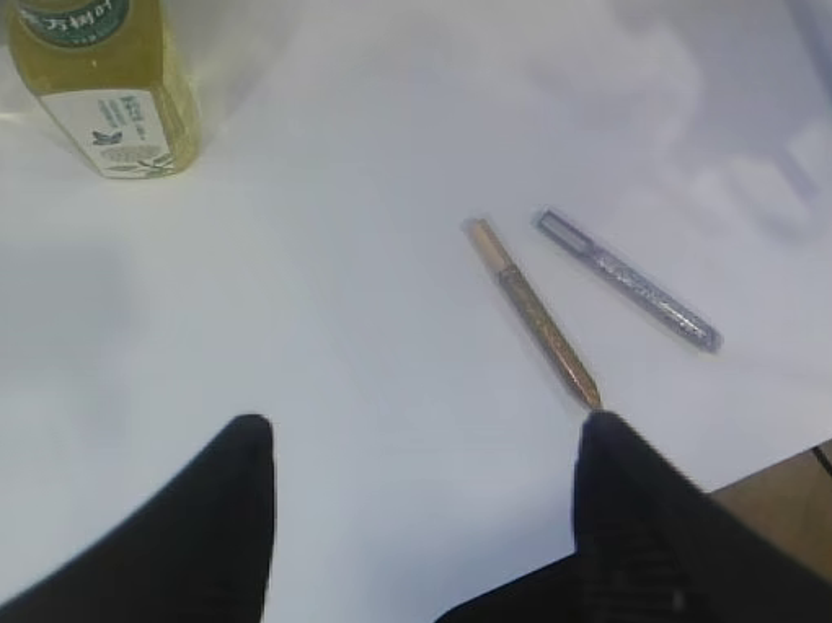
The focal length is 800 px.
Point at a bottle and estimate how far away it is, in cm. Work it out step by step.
Location: (90, 39)
Endpoints: (11, 53), (161, 3)
Span in pixels = √((161 − 11)² + (53 − 3)²) = 158 px
Physical span ≈ 6.1 cm
Depth = focal length × physical span ÷ span in pixels = 800 × 6.1 ÷ 158 = 30.9 cm
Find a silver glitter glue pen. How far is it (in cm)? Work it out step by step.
Location: (637, 287)
Endpoints: (540, 215), (718, 347)
Span in pixels = √((718 − 540)² + (347 − 215)²) = 222 px
Physical span ≈ 12.9 cm
Depth = focal length × physical span ÷ span in pixels = 800 × 12.9 ÷ 222 = 46.5 cm
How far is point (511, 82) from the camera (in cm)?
49.4
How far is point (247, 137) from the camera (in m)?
0.463
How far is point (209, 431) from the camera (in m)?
0.428
